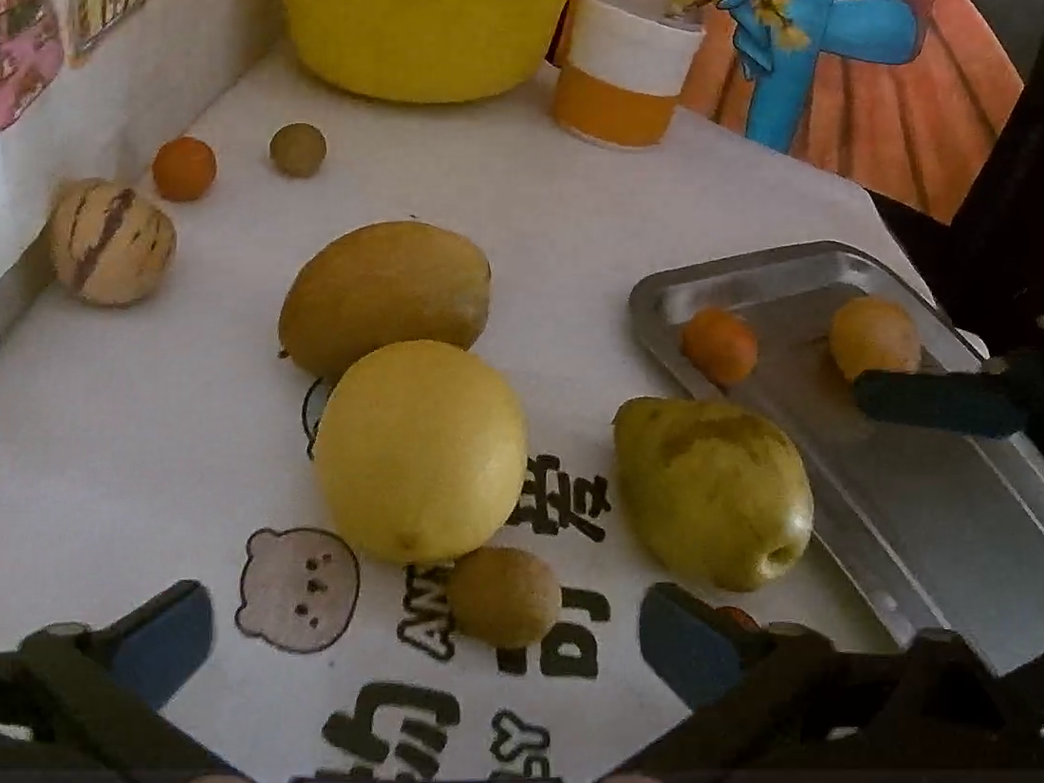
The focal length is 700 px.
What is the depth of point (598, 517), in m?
0.217
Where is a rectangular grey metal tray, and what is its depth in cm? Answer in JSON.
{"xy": [971, 511], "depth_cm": 24.2}
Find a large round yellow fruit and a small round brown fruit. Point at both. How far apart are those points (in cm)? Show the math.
Large round yellow fruit: at (422, 451), depth: about 16.5 cm
Small round brown fruit: at (503, 598), depth: about 17.1 cm
Difference in the image plane: about 4.2 cm
Depth difference = 17.1 - 16.5 = 0.6 cm
Total distance = sqrt(difference in the image plane^2 + depth difference^2) = sqrt(4.2^2 + 0.6^2) = 4.2 cm
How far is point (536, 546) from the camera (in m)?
0.205
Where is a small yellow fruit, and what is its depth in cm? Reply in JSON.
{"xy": [873, 335], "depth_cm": 26.5}
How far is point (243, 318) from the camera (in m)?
0.252
